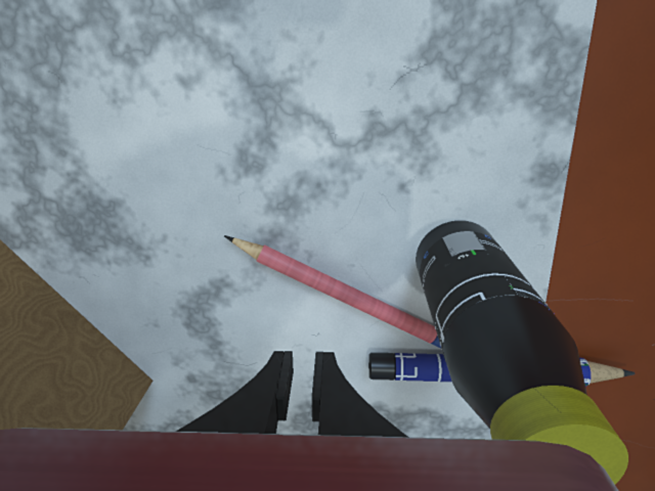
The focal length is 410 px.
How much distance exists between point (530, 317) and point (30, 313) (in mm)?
242

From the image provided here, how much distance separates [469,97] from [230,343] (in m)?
0.19

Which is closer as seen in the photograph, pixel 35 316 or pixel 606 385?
pixel 35 316

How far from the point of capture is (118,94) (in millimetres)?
192

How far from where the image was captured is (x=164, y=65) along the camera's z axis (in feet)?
0.61

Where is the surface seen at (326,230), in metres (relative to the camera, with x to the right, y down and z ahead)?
(0.000, -0.008, 0.215)

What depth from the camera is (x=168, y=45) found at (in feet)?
0.60

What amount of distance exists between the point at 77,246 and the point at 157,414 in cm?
12.7

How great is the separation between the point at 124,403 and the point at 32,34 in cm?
19.6

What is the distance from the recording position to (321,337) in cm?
24.3

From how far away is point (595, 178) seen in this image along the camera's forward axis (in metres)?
0.20

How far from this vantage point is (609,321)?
228 millimetres

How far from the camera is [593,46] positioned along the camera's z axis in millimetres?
173

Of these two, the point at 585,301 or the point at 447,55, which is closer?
the point at 447,55

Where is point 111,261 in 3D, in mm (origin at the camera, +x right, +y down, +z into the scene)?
(-122, 9, 230)

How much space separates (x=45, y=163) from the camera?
0.683ft

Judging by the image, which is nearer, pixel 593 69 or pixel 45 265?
pixel 593 69
